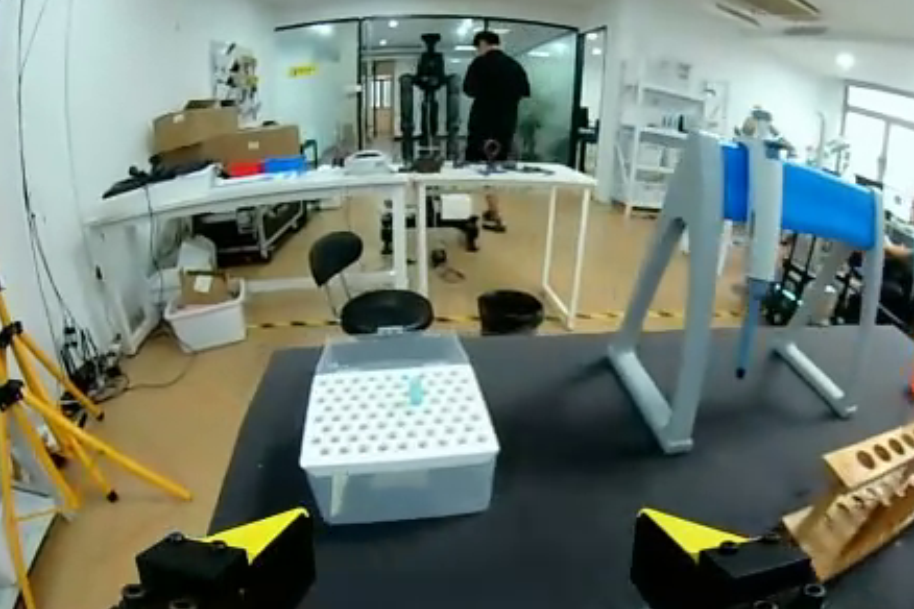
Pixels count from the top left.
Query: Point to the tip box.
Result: (x=397, y=439)
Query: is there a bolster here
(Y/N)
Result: N
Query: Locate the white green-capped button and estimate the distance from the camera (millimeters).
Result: white green-capped button not found
